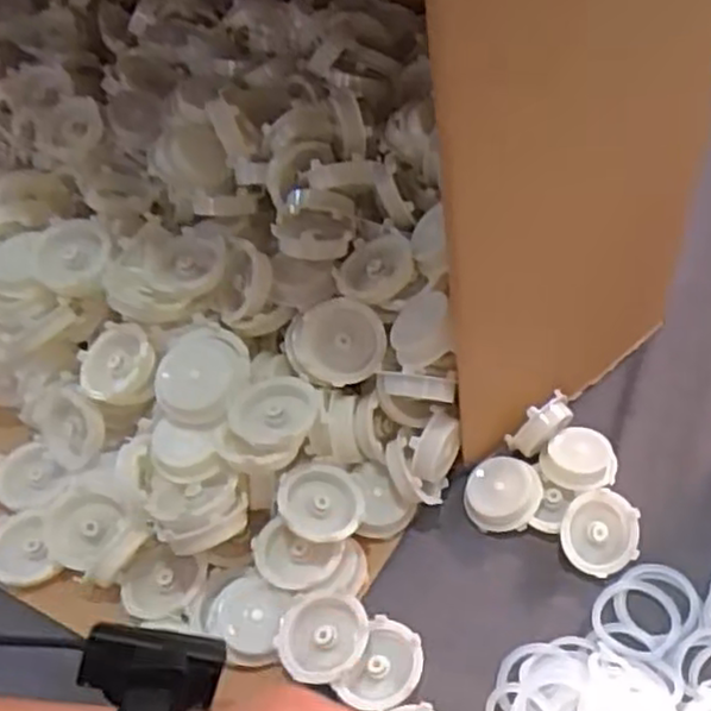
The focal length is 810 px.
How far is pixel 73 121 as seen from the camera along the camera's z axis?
770 millimetres

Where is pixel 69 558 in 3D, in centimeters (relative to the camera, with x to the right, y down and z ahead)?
(-19.3, 14.3, 60.8)

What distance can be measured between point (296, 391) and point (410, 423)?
0.082 meters

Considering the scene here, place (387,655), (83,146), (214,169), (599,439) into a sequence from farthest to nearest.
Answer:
1. (83,146)
2. (214,169)
3. (599,439)
4. (387,655)

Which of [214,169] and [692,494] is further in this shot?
[214,169]

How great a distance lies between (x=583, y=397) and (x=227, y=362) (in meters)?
0.286

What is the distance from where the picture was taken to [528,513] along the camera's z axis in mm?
575

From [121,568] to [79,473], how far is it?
92mm

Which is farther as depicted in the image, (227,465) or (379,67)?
(379,67)

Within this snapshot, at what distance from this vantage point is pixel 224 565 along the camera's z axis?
0.586 metres

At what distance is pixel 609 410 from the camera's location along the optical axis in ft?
2.121

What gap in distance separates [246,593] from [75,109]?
1.505 feet

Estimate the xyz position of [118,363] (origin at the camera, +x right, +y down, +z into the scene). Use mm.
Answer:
(-166, 7, 633)

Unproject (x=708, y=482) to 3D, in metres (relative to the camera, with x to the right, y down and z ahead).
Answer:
(0.270, 0.098, 0.584)

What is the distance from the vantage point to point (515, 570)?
0.569 meters

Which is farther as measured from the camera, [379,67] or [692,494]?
[379,67]

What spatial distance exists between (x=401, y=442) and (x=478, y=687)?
17.1 centimetres

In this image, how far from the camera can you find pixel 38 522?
63.6 centimetres

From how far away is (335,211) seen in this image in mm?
605

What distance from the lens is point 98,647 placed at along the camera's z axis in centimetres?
44.3

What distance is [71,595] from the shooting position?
0.610 m

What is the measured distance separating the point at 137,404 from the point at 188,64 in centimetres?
34.0

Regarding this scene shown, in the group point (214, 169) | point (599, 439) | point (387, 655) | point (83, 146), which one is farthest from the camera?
point (83, 146)
